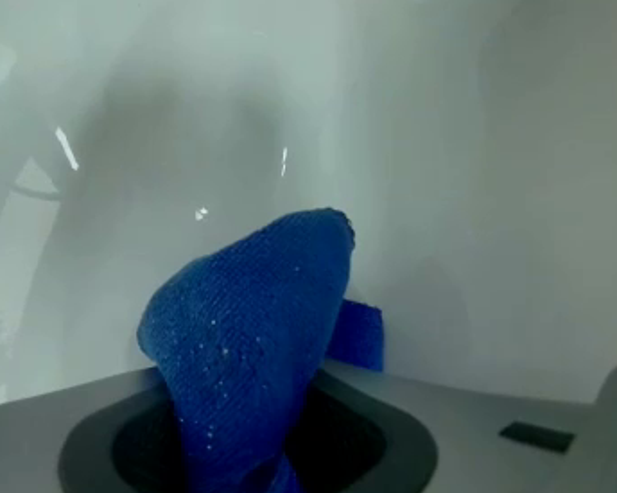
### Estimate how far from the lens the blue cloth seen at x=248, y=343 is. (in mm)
I'd say 75 mm.

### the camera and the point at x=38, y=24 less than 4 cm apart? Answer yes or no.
No

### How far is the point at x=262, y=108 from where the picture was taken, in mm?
The point at x=262, y=108 sits about 155 mm away.

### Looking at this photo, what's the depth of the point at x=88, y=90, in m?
Depth: 0.100 m.

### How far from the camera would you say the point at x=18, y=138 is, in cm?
Looks like 7.6 cm.

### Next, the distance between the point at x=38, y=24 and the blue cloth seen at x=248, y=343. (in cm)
Around 21.5 cm.

